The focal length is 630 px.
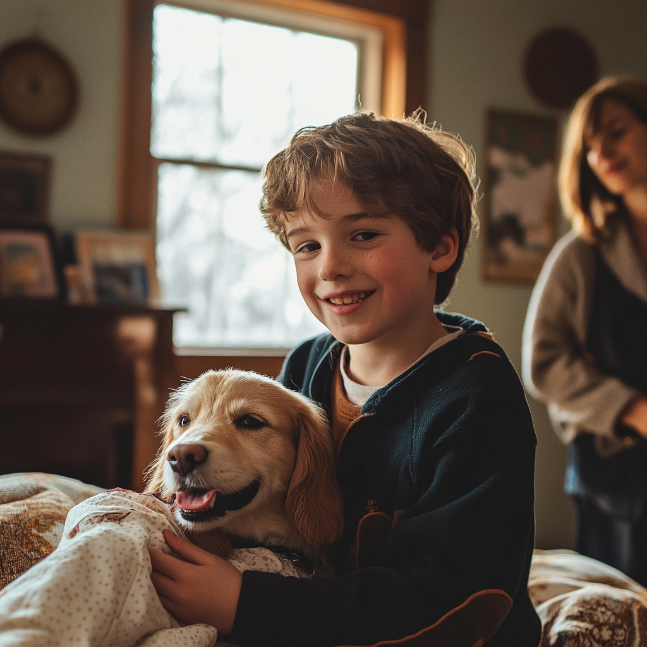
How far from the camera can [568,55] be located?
3.60 meters

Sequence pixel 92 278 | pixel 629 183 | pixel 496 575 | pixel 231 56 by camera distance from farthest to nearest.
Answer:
pixel 231 56 > pixel 92 278 > pixel 629 183 > pixel 496 575

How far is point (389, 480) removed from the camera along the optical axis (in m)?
1.00

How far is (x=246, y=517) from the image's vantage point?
970 millimetres

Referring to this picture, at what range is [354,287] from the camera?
105 cm

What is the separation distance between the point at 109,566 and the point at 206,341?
2318 millimetres

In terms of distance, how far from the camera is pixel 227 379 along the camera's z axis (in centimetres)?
101

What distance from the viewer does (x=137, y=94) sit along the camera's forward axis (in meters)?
2.69

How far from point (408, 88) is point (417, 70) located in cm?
12

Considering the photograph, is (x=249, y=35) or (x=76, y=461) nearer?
(x=76, y=461)

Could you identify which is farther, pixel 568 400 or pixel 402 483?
pixel 568 400

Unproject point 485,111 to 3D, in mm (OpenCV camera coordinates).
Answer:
(885, -1158, 3451)

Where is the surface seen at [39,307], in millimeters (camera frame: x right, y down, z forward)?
(-977, -55, 2174)

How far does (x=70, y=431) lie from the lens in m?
2.34

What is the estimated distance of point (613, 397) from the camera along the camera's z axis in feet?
6.77

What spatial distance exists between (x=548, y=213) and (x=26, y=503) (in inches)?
130

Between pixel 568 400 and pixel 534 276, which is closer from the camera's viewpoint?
pixel 568 400

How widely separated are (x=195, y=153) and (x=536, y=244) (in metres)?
1.98

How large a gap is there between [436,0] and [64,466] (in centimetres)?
288

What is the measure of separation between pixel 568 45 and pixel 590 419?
8.07ft

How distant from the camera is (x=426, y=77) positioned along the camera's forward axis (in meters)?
3.30

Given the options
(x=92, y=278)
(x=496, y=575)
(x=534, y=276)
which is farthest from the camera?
(x=534, y=276)

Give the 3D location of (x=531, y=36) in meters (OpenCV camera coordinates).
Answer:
(1.16, -1.61, 3.54)
